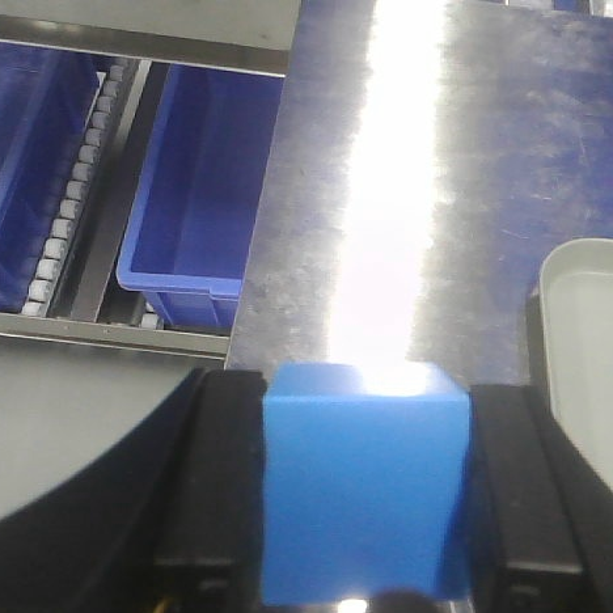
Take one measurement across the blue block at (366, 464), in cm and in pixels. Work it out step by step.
Physical size ~ 3.7 cm
Edges: (365, 596), (367, 369)
Size in the image = sqrt((367 - 365)**2 + (596 - 369)**2) = 227 px
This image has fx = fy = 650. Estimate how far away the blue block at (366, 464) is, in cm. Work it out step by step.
Depth = focal length * physical size / size in the image = 650 * 3.7 / 227 = 10.6 cm
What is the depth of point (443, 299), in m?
0.308
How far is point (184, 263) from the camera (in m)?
0.913
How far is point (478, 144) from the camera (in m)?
0.370
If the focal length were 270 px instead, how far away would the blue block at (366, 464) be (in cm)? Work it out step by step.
Depth = focal length * physical size / size in the image = 270 * 3.7 / 227 = 4.4 cm
